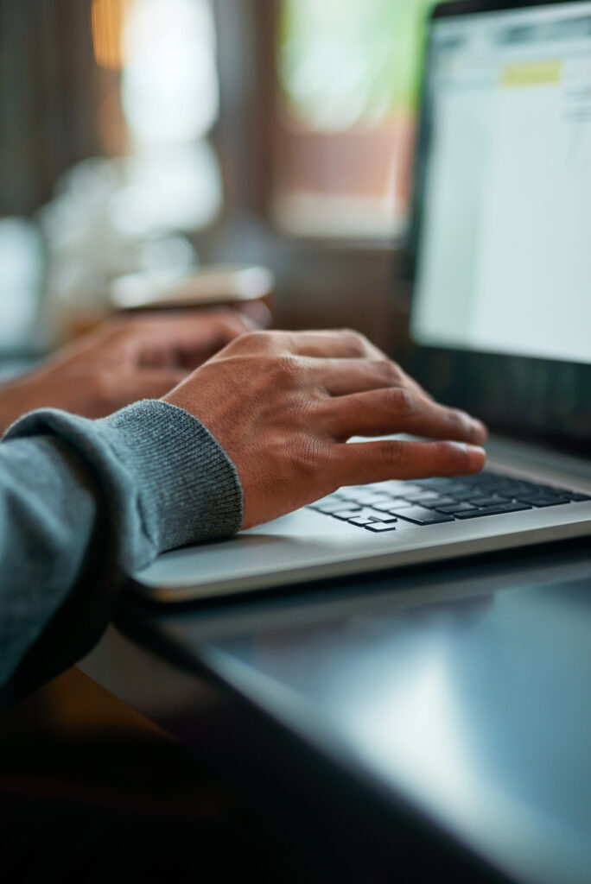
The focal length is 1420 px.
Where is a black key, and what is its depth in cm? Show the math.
Pixel: (492, 510)
Edge pixels: (455, 516), (530, 507)
Size in the image = √((530 - 455)² + (516 - 507)²) = 76 px
Real size ≈ 2.8 cm
Depth = focal length · real size / size in the image = 1420 · 2.8 / 76 = 52.3 cm
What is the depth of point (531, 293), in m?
0.656
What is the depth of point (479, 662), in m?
0.427
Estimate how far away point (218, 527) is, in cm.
49.4
